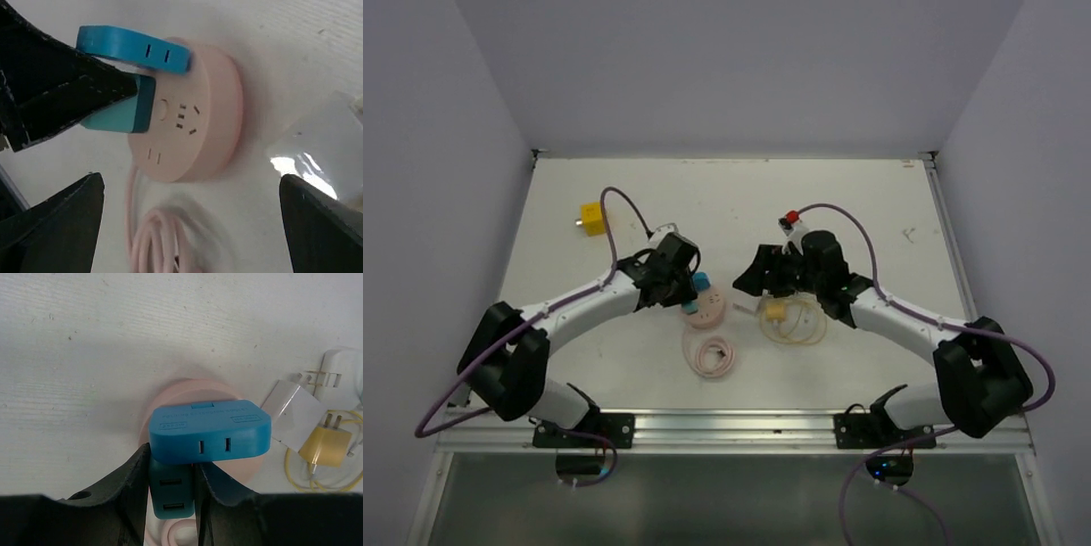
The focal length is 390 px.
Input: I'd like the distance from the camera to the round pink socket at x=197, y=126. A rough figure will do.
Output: 9 inches
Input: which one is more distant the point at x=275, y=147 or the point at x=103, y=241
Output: The point at x=103, y=241
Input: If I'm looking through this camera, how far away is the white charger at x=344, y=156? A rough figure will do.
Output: 8 inches
